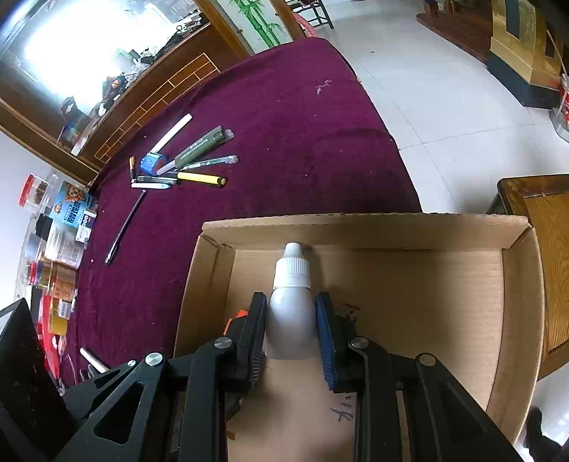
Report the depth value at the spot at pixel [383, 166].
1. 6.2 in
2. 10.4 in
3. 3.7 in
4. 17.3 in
1.
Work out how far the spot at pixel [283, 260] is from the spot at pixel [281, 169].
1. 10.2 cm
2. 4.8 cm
1.
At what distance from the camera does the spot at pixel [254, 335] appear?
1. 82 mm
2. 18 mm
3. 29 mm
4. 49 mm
1.
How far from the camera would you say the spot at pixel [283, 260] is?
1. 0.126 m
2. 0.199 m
1.
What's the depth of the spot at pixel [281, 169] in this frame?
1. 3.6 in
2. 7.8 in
2.
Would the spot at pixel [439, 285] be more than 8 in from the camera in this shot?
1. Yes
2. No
2.
